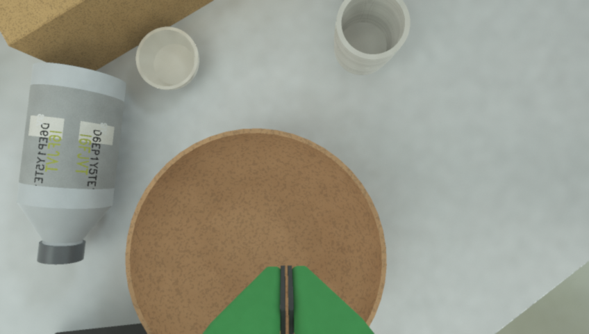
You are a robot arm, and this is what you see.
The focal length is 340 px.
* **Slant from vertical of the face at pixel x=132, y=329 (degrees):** 0
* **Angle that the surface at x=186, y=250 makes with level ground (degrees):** 42
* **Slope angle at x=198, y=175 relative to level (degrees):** 54
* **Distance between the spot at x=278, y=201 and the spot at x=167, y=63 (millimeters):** 149
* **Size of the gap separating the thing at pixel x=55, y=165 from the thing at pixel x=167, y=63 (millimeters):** 13
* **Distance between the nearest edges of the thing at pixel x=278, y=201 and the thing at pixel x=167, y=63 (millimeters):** 63
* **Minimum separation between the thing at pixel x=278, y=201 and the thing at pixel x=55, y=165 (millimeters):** 39
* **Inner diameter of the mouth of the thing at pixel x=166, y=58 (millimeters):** 46
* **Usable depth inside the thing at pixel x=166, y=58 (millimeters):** 15
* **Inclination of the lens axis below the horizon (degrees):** 88
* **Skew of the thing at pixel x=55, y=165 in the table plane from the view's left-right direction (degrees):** 84
